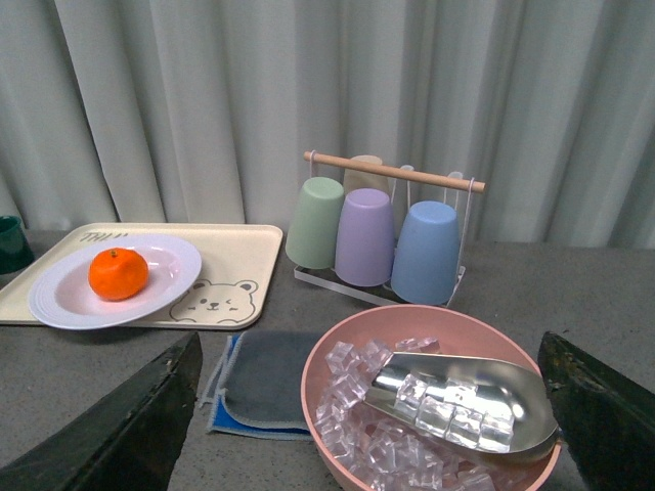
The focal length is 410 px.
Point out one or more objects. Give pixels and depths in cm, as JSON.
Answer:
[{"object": "pink ice bowl", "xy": [338, 353], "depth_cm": 37.8}, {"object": "plate", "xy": [56, 297], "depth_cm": 54.4}, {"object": "orange", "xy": [118, 272], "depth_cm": 54.6}]

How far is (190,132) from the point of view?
0.643m

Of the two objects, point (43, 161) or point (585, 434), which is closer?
point (585, 434)

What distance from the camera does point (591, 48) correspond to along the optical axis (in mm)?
561

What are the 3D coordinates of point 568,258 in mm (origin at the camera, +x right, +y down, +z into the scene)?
(402, 13, 677)

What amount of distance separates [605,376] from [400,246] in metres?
0.407

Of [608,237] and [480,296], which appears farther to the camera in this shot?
[608,237]

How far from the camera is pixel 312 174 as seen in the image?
58.8 centimetres

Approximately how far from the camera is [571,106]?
0.602 meters

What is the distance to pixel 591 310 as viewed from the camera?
0.559 metres

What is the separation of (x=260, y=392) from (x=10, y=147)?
0.631m

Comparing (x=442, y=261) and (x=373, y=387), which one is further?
(x=442, y=261)

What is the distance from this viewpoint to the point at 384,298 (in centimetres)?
56.6

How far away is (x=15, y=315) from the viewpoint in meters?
0.551

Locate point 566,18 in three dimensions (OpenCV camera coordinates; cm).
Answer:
(32.8, -31.9, 55.6)

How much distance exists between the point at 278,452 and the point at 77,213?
24.36 inches

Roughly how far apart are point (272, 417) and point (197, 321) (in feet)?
0.653

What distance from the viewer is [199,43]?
0.571 metres
